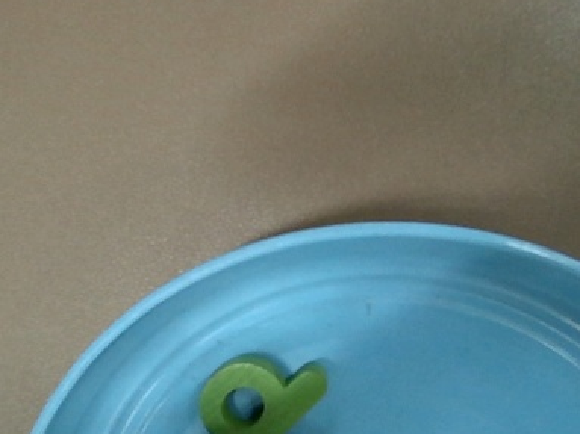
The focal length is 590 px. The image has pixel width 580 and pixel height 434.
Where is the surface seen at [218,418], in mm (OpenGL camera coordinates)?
(-19, -54, -154)

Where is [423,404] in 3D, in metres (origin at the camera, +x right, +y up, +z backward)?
(0.036, -0.050, -0.153)

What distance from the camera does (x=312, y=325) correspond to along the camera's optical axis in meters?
0.153

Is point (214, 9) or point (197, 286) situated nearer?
point (197, 286)

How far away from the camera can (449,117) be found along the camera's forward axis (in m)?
0.155

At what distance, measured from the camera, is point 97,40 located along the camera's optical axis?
0.168m

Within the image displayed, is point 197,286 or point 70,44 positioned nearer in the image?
point 197,286

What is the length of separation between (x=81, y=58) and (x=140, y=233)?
51 millimetres

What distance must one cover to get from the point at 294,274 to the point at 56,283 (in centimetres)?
7.4

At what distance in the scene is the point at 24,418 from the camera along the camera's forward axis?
0.173 meters

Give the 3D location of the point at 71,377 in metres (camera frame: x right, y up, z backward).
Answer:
(-0.053, -0.039, -0.140)

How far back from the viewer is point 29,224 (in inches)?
6.76

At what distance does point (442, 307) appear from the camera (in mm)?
147

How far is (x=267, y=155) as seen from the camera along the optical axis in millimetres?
162

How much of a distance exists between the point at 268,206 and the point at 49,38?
0.078 metres

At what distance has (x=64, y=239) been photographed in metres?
0.170

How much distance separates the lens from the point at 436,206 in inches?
6.13

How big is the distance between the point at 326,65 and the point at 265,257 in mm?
55

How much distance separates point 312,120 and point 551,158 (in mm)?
63
